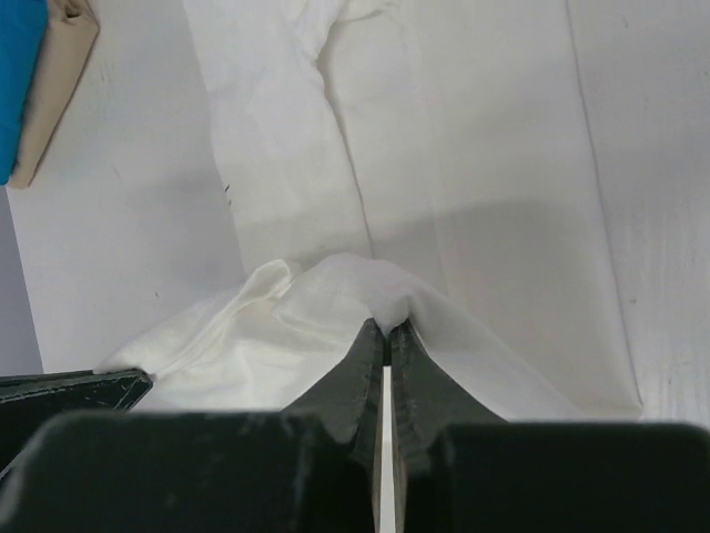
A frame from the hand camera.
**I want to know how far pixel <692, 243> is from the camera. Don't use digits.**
Twenty centimetres

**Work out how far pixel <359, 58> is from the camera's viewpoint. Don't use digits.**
Twenty-eight centimetres

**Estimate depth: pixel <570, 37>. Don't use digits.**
Twenty-one centimetres

